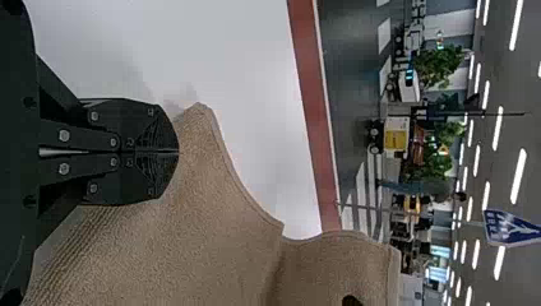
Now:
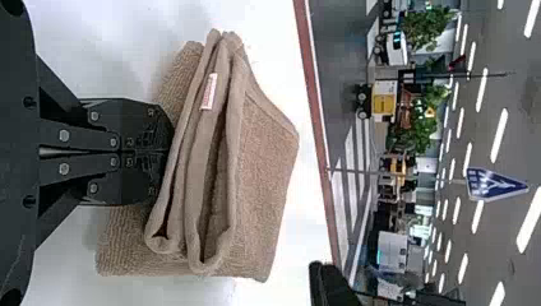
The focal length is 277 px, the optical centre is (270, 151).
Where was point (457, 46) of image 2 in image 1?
[470, 84]
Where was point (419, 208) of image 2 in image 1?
[435, 248]
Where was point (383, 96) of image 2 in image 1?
[395, 132]
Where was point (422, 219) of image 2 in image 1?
[439, 261]
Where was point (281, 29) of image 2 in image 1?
[282, 78]
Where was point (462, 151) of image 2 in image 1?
[480, 189]
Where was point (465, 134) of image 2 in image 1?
[481, 173]
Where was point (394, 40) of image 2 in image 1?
[407, 77]
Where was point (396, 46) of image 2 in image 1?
[408, 83]
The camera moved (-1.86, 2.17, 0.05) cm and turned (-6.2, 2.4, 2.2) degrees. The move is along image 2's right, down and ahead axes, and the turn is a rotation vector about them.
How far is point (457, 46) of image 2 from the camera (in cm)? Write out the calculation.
Same point in image 1: (470, 84)
Lens distortion: small
With the camera's turn undone = (470, 84) rotated by (6.2, -2.4, -2.2) degrees = (456, 46)
Parallax in x = 456 - 457 = -1 px, too small to triangulate
Estimated depth ≈ 699.2 cm
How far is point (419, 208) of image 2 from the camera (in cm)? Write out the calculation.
Same point in image 1: (435, 248)
Lens distortion: small
With the camera's turn undone = (435, 248) rotated by (6.2, -2.4, -2.2) degrees = (418, 208)
Parallax in x = 418 - 419 = -1 px, too small to triangulate
Estimated depth ≈ 811.5 cm
